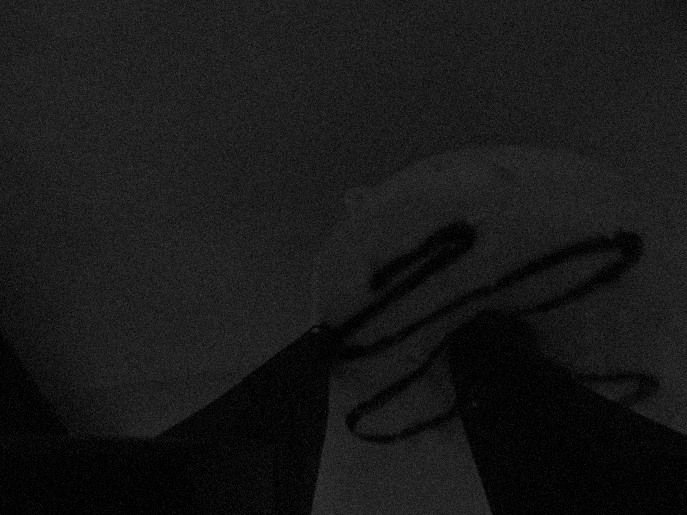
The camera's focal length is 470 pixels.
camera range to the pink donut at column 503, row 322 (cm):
9
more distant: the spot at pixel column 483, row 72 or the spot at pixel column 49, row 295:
spot at pixel column 49, row 295
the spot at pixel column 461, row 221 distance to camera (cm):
9
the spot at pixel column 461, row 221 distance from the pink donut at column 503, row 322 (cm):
2
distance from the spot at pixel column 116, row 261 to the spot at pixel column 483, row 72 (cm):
10
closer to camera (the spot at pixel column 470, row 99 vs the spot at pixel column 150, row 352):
spot at pixel column 470, row 99
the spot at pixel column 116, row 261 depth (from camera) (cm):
13
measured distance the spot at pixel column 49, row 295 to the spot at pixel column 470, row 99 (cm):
13
